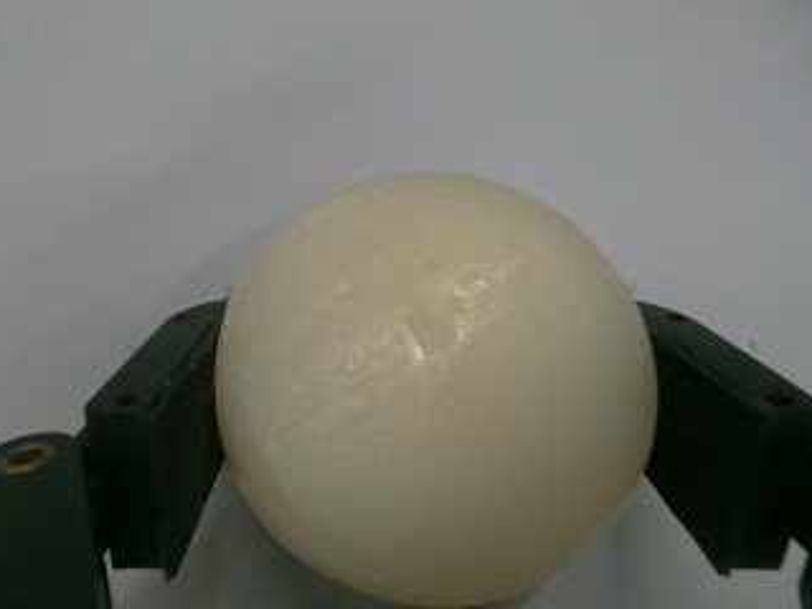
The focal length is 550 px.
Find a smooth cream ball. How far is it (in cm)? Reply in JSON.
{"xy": [435, 361], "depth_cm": 6.7}
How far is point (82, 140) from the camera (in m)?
0.132
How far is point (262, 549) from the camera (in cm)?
9.8
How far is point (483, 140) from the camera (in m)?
0.136
